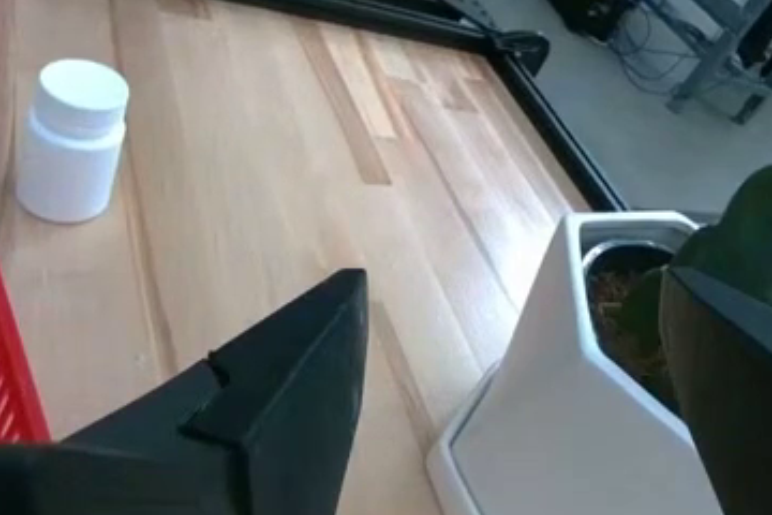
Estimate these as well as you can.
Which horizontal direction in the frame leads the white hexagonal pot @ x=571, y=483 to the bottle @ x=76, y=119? left
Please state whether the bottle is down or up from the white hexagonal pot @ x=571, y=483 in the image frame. up
